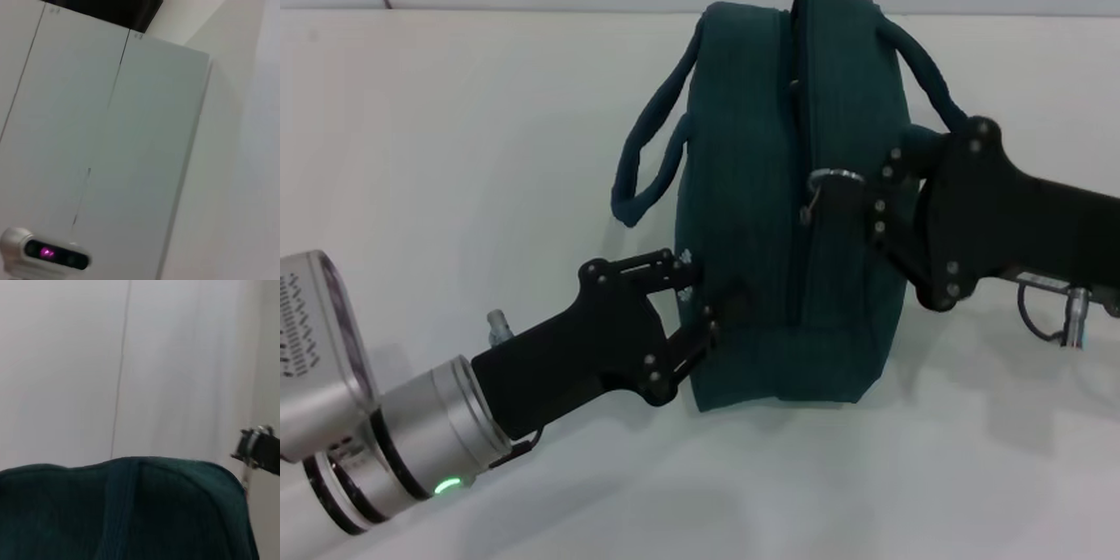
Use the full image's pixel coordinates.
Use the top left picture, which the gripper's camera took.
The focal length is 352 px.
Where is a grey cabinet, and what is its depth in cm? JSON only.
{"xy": [116, 145], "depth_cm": 138.2}
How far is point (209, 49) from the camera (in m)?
1.477
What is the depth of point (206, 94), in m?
1.375
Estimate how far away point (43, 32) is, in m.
1.401
